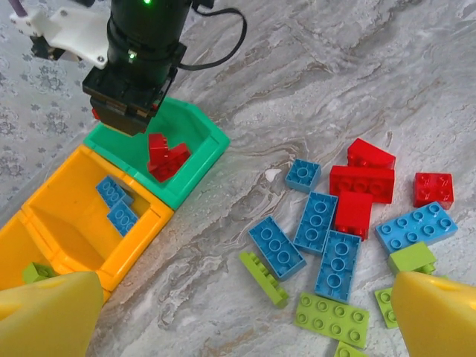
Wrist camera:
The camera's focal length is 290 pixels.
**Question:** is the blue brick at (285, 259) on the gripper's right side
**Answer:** Yes.

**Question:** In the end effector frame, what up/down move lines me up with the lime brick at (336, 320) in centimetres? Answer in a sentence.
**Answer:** The up/down move of the end effector in its own frame that lines it up with the lime brick at (336, 320) is 16.2 centimetres down.

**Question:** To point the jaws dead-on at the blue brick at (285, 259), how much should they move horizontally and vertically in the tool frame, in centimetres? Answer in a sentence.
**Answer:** Aligning the claw with the blue brick at (285, 259) in the tool frame takes 4.2 centimetres right and 13.6 centimetres down.

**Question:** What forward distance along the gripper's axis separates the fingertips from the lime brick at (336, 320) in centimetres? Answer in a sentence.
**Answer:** Projected onto the approach axis, the distance from the fingertips to the lime brick at (336, 320) comes to 11.8 centimetres.

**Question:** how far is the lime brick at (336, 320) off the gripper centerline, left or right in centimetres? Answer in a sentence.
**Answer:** Lining my fingers up with the lime brick at (336, 320) takes a sideways move of 8.5 centimetres right.

